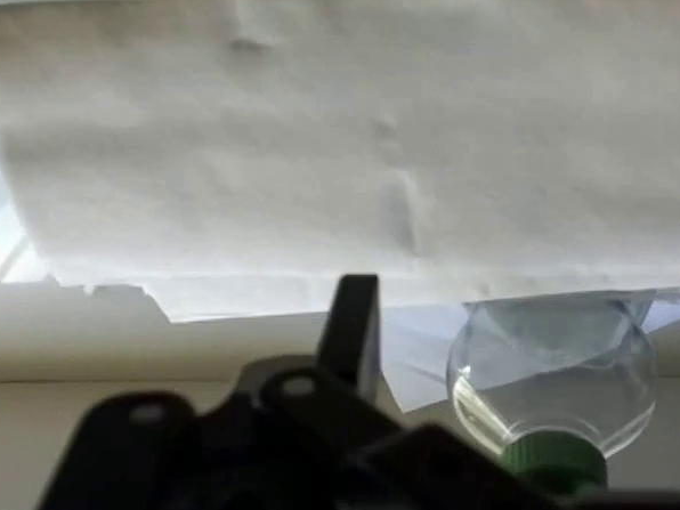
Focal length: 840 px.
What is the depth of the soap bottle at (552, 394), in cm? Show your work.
Real size ≈ 6.3 cm
Endpoints: (447, 394), (654, 394)
Size in pixels = 654 - 447 = 207 px
Distance = focal length · real size / size in pixels = 840 · 6.3 / 207 = 25.6 cm
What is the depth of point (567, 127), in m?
0.191
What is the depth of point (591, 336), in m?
0.251
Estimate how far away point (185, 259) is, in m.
0.225
